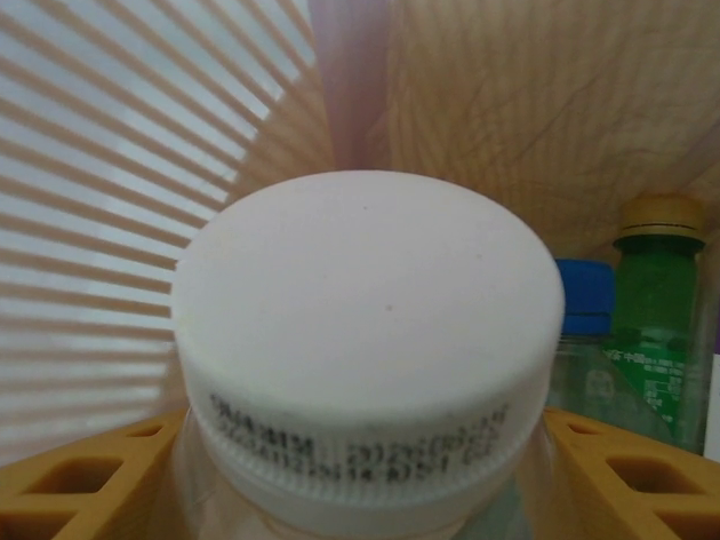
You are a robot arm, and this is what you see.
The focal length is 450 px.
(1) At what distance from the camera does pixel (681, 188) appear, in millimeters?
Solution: 173mm
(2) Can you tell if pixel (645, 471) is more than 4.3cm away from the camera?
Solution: Yes
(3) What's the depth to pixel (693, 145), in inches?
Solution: 5.9in
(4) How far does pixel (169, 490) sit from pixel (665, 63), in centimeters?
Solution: 15.6cm
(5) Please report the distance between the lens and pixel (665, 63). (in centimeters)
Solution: 12.1cm
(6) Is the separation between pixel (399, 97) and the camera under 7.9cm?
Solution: No
